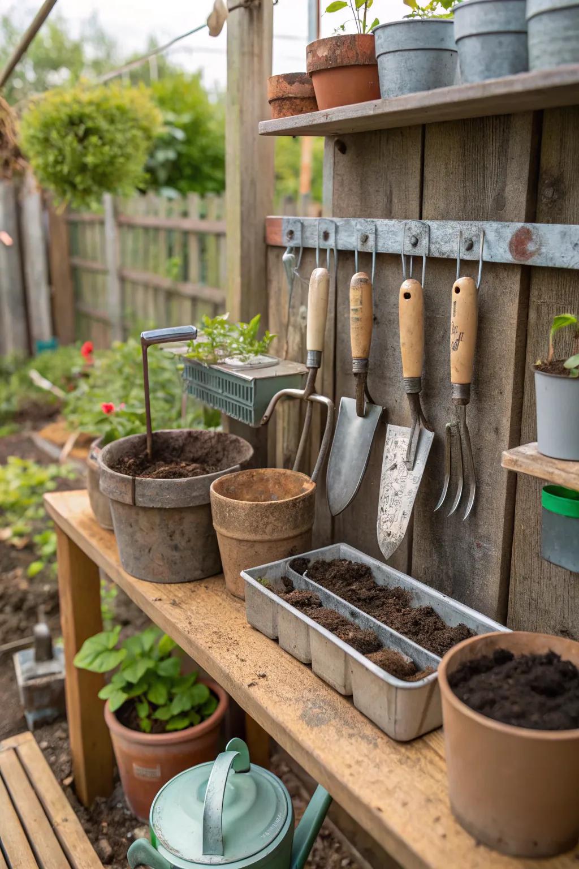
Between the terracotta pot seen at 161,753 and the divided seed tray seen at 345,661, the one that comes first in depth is the divided seed tray.
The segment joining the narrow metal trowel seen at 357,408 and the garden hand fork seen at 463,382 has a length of 0.20m.
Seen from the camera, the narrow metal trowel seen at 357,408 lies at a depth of 1.43m.
